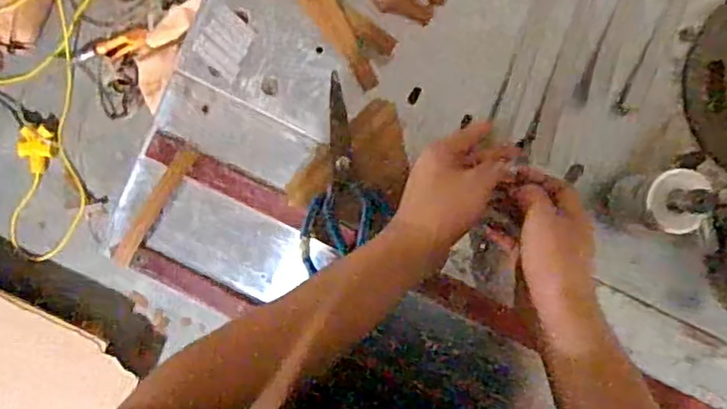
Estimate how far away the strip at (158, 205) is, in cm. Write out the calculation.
Edge pixels: (191, 147), (117, 264)
Real span ≈ 15.0 cm
Span in pixels = sqrt((191 - 117)^2 + (264 - 147)^2) = 138 px
Focal length ≈ 640 px
Distance = focal length * real span / span in pixels = 640 * 15.0 / 138 = 69.6 cm
